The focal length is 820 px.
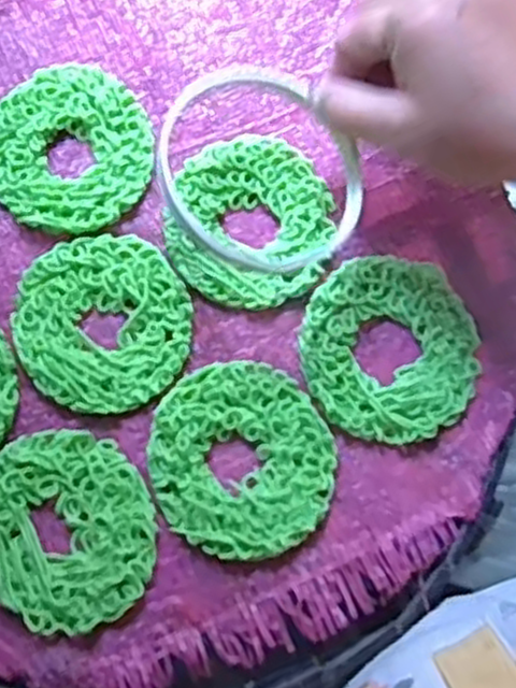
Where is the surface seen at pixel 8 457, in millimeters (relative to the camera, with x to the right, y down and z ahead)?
(-106, 48, 347)

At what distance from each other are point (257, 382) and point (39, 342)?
9.8cm

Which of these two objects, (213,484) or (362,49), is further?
(213,484)

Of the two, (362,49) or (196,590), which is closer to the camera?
(362,49)

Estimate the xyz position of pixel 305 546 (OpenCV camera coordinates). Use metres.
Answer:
(0.020, 0.085, 0.362)

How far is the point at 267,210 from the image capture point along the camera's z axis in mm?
381

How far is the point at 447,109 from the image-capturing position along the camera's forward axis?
0.288 m

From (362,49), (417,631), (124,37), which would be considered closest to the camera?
(362,49)

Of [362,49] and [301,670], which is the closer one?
[362,49]

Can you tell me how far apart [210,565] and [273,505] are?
0.122ft

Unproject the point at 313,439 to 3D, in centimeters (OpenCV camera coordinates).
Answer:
(2.3, 4.0, 36.4)

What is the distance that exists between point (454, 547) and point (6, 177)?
0.835 ft

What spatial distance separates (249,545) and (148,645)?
0.057m

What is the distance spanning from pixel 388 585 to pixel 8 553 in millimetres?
158

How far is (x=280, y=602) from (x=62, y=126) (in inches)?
9.11

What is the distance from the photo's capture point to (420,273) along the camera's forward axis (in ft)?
1.233

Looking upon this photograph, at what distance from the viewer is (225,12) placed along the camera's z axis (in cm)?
38.8

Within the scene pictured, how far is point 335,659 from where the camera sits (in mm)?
351

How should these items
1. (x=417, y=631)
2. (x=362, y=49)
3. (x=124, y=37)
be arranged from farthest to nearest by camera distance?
(x=124, y=37), (x=417, y=631), (x=362, y=49)

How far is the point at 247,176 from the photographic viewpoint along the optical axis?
14.88 inches

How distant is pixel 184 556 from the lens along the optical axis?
358 mm

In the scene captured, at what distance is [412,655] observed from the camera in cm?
33.1

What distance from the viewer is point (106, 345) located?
1.195 ft
